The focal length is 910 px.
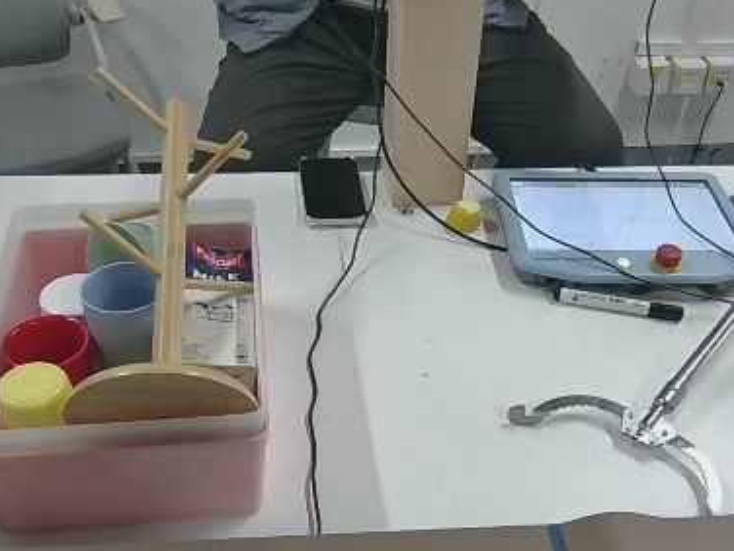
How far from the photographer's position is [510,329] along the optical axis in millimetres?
993

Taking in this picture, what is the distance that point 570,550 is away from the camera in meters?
0.629

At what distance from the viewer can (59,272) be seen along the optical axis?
93.4 centimetres

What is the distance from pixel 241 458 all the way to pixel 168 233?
8.65 inches

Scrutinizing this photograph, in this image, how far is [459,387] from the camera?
91.5 cm

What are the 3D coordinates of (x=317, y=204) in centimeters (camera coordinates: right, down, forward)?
(-6.3, -9.0, 116.8)

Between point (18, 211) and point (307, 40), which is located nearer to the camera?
point (18, 211)

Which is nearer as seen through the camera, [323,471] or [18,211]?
[323,471]

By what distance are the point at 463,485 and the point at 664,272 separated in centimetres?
38.8

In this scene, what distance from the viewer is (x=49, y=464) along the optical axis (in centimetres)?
69.0

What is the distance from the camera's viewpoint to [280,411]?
2.880ft

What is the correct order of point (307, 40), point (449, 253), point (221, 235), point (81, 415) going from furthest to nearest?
point (307, 40) > point (449, 253) > point (221, 235) > point (81, 415)

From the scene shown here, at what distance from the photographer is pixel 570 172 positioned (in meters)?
1.210

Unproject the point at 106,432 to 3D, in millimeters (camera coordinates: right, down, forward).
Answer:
(-198, 120, 685)

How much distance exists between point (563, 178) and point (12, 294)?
697 mm

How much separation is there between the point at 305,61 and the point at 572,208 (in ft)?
1.591

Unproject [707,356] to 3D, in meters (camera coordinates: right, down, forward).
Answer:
(0.345, 0.082, 0.916)

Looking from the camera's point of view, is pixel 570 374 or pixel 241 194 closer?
pixel 570 374

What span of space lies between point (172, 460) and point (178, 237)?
0.690 feet

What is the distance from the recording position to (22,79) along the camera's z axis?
2.273 m

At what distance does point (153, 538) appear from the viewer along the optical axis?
29.13 inches

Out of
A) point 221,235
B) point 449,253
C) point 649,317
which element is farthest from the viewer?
point 449,253

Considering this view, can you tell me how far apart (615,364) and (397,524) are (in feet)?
1.050
